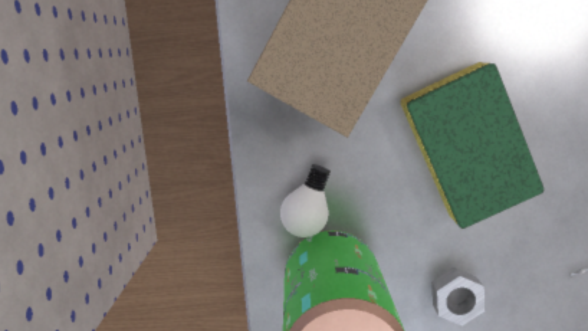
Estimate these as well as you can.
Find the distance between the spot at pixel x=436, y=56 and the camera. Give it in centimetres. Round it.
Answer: 39
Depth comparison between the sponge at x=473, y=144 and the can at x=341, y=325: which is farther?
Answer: sponge
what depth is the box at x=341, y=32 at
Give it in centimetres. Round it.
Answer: 32
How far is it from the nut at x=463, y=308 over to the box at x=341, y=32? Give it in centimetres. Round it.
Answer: 21
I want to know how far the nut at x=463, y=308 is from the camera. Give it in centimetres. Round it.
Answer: 41
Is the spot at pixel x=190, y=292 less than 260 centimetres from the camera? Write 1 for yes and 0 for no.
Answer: 1
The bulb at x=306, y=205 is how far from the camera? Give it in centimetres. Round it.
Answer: 38
